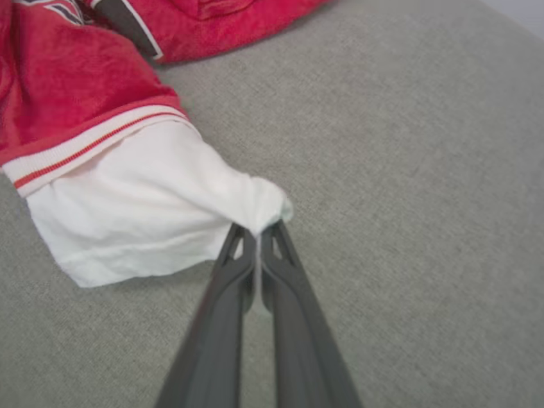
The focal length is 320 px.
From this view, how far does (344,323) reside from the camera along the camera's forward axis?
0.167 meters

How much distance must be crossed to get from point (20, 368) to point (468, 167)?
28.6 centimetres

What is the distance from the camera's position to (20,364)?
15.1 centimetres

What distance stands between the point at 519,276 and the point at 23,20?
1.001 feet

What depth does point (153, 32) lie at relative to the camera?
0.611ft

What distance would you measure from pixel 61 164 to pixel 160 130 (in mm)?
46

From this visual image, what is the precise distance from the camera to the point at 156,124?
0.447 feet

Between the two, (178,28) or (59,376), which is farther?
(178,28)

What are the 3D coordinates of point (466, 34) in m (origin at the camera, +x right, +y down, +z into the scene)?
(0.165, -0.144, 0.267)

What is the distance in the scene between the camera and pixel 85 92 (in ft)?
0.488

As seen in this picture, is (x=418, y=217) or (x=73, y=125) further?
(x=418, y=217)

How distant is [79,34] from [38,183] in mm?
77

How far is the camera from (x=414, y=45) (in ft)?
0.809

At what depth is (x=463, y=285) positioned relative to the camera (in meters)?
0.181

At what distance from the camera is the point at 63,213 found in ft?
0.417

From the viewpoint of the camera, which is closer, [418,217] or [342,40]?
[418,217]

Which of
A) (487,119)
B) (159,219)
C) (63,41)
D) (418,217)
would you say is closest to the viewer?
(159,219)

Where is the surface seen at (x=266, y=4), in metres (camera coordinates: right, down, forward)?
(-0.004, -0.142, 0.219)

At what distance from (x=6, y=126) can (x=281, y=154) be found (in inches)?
5.65

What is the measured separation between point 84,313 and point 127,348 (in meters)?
0.030

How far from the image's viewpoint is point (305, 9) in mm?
227

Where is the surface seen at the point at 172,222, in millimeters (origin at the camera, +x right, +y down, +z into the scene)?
(-38, 7, 119)

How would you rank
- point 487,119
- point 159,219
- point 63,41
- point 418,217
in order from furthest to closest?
point 487,119 → point 418,217 → point 63,41 → point 159,219
